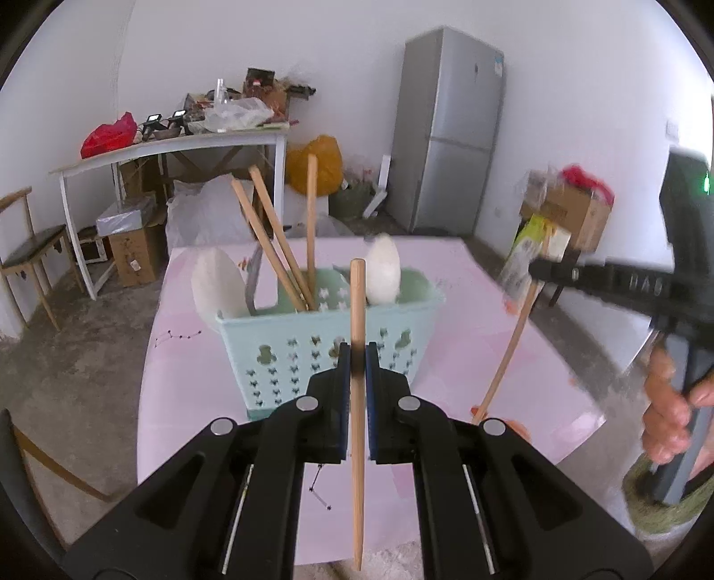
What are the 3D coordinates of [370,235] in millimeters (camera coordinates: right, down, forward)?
(83, -346, 1949)

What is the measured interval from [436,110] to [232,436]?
1.985 metres

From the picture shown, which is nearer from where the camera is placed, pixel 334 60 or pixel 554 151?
pixel 554 151

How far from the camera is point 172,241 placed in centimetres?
123.1

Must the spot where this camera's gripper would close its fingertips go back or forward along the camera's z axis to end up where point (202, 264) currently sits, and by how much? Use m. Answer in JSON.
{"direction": "forward", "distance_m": 0.060}

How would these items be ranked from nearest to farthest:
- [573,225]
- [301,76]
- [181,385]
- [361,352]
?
[361,352], [181,385], [573,225], [301,76]

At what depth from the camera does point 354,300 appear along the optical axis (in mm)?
124

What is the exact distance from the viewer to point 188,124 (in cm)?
92.4

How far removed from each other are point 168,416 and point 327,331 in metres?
0.223

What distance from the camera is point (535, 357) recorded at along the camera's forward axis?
37.8 cm

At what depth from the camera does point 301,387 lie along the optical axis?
241mm

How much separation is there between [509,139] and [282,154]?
5.688ft

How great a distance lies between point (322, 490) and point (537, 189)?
1.603 m

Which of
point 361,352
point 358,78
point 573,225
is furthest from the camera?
point 358,78

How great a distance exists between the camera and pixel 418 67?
157.0 cm

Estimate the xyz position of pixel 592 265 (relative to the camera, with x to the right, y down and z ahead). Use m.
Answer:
(0.134, -0.011, 0.114)

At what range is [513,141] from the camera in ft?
5.346

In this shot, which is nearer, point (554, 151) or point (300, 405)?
point (300, 405)

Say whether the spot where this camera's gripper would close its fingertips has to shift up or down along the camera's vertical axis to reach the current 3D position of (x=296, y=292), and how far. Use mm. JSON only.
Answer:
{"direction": "up", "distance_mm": 27}

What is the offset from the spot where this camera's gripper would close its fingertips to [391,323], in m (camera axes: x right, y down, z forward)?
(0.026, -0.002, 0.091)

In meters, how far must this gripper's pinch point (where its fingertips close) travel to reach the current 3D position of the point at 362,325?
0.018

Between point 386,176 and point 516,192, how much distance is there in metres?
1.094

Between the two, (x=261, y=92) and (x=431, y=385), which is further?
(x=261, y=92)

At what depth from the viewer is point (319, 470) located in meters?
0.219

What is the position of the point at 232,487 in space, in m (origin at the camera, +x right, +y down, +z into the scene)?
(-0.032, 0.052, 0.050)

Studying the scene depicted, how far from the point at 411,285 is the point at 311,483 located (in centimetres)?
21.6

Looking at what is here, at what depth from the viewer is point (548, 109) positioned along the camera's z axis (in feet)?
4.061
